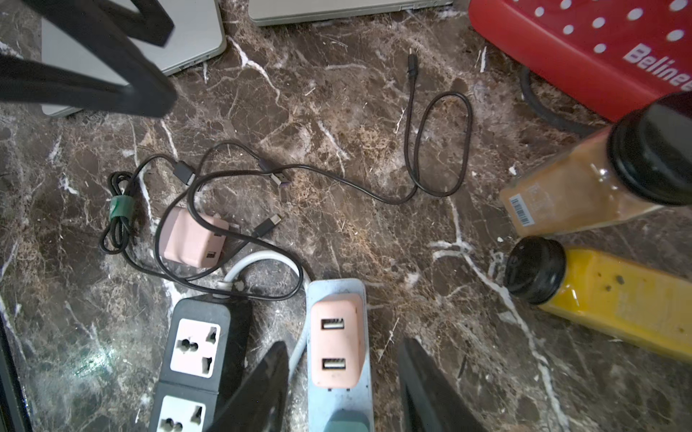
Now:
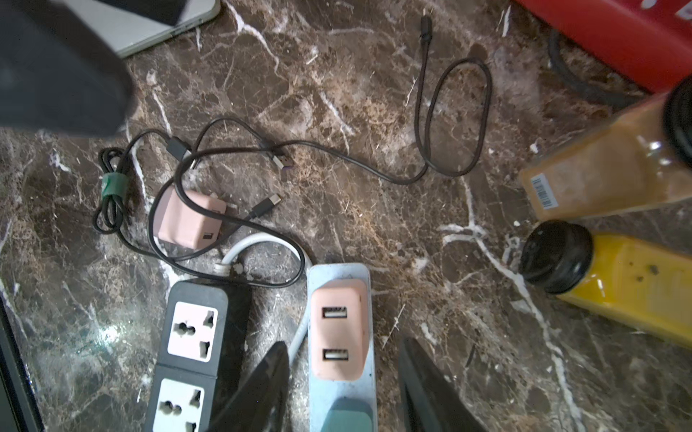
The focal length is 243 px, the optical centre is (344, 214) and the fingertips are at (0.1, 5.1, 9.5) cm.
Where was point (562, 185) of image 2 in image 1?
[536, 205]
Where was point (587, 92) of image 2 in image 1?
[555, 122]
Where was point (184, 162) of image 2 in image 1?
[195, 182]
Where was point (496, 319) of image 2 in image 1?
[484, 330]
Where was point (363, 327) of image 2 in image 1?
[359, 338]
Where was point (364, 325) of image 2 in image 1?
[360, 336]
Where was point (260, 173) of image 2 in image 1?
[262, 194]
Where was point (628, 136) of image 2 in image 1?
[583, 164]
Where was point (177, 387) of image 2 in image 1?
[179, 404]
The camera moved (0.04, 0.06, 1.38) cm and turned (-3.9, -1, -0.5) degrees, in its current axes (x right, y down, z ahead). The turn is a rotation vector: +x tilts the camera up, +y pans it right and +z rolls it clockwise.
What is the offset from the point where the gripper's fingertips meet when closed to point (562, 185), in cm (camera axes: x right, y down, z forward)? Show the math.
Match in image 1: (536, 205)
Lens distortion: small
Corrected for the turn = (536, 205) rotated by (3.9, 1, 0.5) degrees = (544, 190)
Shift in x = 544 - 562 = -18 px
Pixels from centre = 544 - 344 = 200 px
Depth = (focal length · move right - pixels from centre · move ahead) / shift = (243 · 0.04 - 200 · 1.38) / (-18) = (9.72 - 276) / (-18) = -266.28 / (-18) = 14.8 cm
Right of the camera ≈ 13.3 cm
Down from the camera ≈ -1.6 cm
Offset = (right, down, depth) - fingertips = (13.3, -1.6, 14.8) - (0.1, 5.1, 9.5) = (13.2, -6.7, 5.3) cm
Would closing now pinch that exact spot? no
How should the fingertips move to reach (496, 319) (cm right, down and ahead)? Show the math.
Match in image 1: (484, 330)
Lens distortion: small
Corrected for the turn = (484, 330) rotated by (3.9, 1, 0.5) degrees = (485, 313)
Shift in x = 485 - 496 = -11 px
Pixels from centre = 485 - 344 = 141 px
Depth = (focal length · move right - pixels from centre · move ahead) / shift = (243 · 0.04 - 141 · 1.38) / (-11) = (9.72 - 194.58) / (-11) = -184.86 / (-11) = 16.8 cm
Right of the camera ≈ 10.5 cm
Down from the camera ≈ 6.8 cm
Offset = (right, down, depth) - fingertips = (10.5, 6.8, 16.8) - (0.1, 5.1, 9.5) = (10.4, 1.7, 7.3) cm
Would closing now pinch that exact spot? no
